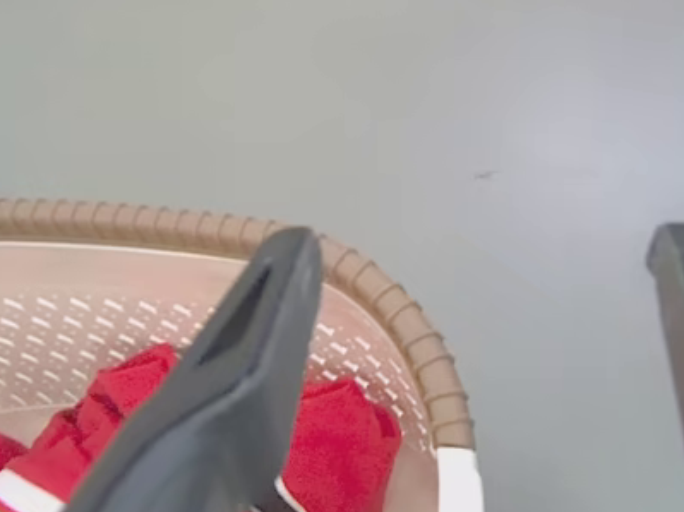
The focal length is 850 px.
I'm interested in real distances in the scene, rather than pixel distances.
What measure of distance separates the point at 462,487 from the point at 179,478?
0.402ft

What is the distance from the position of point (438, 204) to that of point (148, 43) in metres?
0.194

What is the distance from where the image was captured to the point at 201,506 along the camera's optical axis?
0.078 metres

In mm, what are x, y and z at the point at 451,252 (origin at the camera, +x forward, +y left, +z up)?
(364, -48, 2)

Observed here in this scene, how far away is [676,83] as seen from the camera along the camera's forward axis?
363 mm

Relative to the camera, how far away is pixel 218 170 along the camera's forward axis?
16.41 inches

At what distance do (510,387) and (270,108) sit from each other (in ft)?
0.606

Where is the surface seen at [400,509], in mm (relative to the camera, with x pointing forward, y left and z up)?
(302, -21, -88)

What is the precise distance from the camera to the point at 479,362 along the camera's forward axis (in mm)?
341

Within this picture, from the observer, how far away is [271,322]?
9.3 cm

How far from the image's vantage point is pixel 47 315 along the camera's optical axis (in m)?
0.323

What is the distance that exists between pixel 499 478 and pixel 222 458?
258 millimetres

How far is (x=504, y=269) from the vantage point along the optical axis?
1.160 feet

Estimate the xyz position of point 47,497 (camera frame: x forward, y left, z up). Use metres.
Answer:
(0.292, 0.094, -0.078)

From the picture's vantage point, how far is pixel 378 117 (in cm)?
40.3

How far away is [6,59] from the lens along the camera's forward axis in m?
0.486
